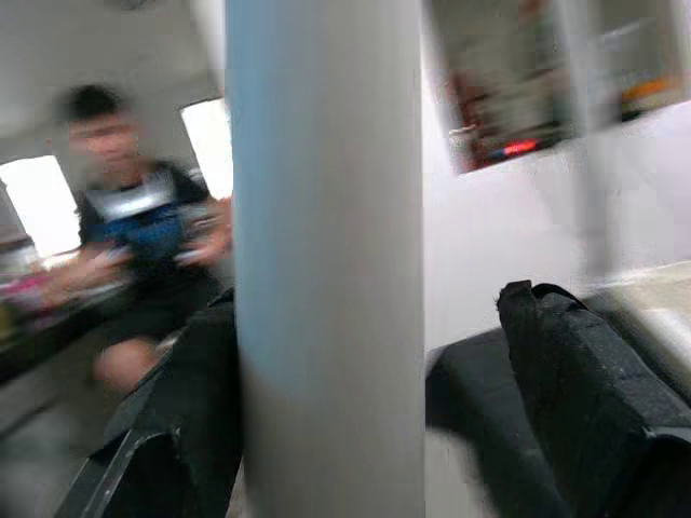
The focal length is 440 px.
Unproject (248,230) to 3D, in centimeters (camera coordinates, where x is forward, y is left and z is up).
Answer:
(7.1, 1.6, 0.4)

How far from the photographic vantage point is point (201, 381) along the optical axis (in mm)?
68

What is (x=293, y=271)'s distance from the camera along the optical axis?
0.068m

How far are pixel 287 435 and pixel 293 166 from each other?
0.043 m

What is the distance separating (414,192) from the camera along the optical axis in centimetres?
7.3

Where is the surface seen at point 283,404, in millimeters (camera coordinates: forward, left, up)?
(71, 10, -24)

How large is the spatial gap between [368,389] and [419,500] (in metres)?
0.027

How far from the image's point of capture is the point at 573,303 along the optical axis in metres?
0.084

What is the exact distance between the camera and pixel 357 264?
68 mm

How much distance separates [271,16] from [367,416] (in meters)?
0.063

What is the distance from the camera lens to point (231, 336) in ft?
0.256

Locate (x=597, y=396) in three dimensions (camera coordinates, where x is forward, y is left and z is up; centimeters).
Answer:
(6.3, -3.6, -2.1)

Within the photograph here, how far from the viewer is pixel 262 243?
69 mm

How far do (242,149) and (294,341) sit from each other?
0.103 ft

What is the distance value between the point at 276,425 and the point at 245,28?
63 millimetres

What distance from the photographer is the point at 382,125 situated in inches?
2.65

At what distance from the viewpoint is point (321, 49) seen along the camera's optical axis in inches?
2.52
